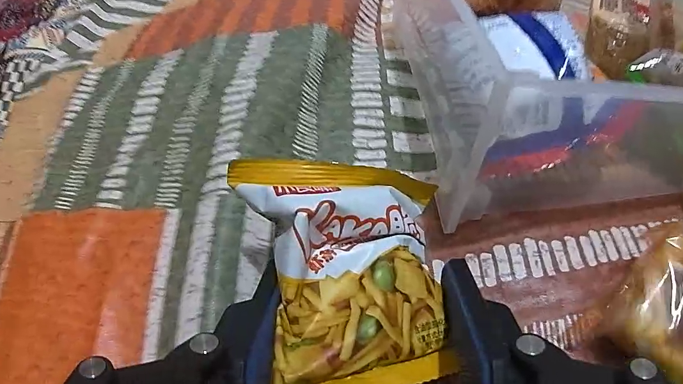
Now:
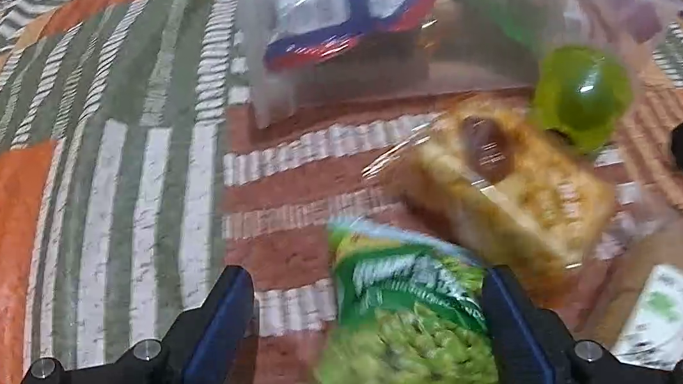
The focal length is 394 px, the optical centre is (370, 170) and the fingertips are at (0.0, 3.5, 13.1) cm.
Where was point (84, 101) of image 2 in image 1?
[205, 166]
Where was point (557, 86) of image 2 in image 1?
out of view
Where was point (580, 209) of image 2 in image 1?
out of view
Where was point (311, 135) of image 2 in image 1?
[504, 248]
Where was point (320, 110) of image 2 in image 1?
[509, 218]
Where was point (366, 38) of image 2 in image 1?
[574, 148]
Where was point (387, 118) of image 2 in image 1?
[577, 233]
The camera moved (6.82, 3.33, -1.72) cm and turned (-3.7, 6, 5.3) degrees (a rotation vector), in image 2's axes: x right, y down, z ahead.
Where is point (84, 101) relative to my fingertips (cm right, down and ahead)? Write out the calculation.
Match in image 1: (205, 166)
Lens distortion: too large to triangulate
Depth ≈ 17.6 cm
Right of the camera ≈ -16.1 cm
Down from the camera ≈ -3.9 cm
Offset = (right, down, depth) - fingertips = (-16.1, -3.9, 17.6) - (0.0, 3.5, 13.1) = (-16.1, -7.4, 4.5) cm
Would closing now pinch that exact spot? no
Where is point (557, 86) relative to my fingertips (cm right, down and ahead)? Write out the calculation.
Match in image 1: out of view, so can't triangulate
Depth ≈ 16.1 cm
Right of the camera ≈ 8.4 cm
Down from the camera ≈ -3.8 cm
Offset = (right, down, depth) - fingertips = (8.4, -3.8, 16.1) - (0.0, 3.5, 13.1) = (8.4, -7.3, 3.0) cm
Would closing now pinch that exact spot? no
